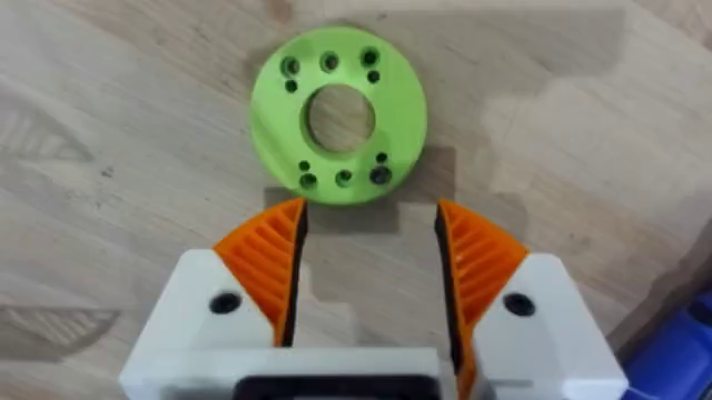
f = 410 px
I'm about to grab the lime-green disc near 337,55. How wide is it? approximately 8.7cm
Estimate the camera's range to the lime-green disc near 337,55. approximately 19.3cm
